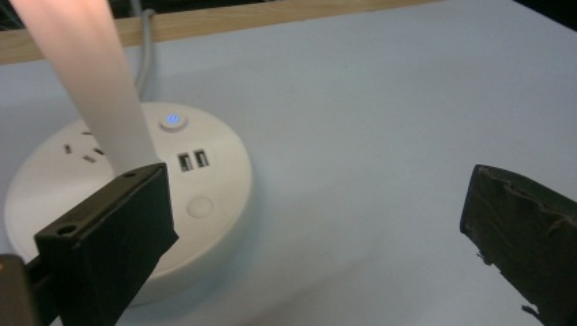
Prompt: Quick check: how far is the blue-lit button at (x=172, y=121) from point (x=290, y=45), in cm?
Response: 17.8 cm

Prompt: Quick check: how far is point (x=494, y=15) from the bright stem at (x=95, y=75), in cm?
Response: 52.5 cm

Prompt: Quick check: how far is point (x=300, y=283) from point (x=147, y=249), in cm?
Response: 10.0 cm

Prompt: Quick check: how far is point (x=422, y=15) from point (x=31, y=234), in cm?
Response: 45.8 cm

